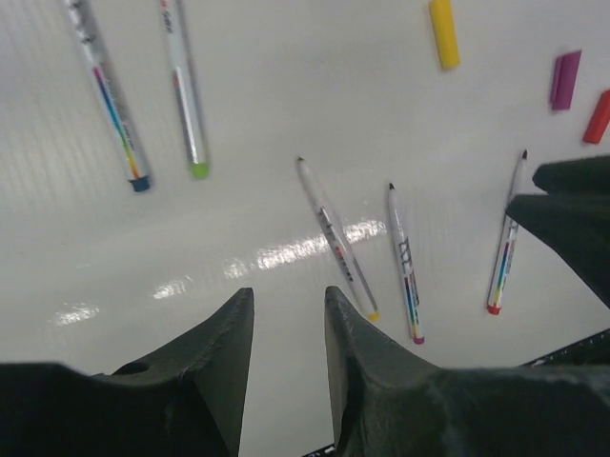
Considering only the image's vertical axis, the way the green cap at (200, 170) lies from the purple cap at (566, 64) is down.
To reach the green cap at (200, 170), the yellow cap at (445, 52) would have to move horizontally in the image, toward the left.
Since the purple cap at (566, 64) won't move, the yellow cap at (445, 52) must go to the right in the image to meet it.
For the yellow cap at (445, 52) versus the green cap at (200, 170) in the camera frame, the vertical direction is up.
